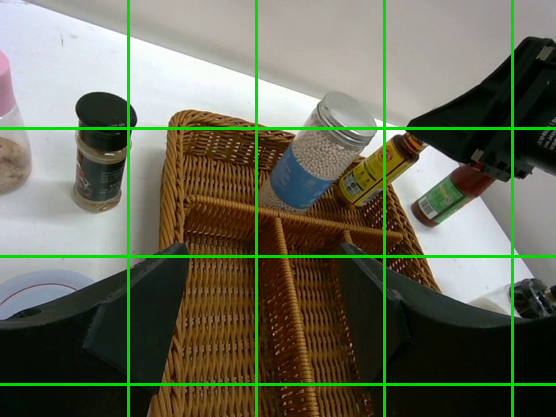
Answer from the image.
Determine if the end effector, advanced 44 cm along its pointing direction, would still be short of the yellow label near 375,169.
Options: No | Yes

No

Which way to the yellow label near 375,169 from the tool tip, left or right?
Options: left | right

right

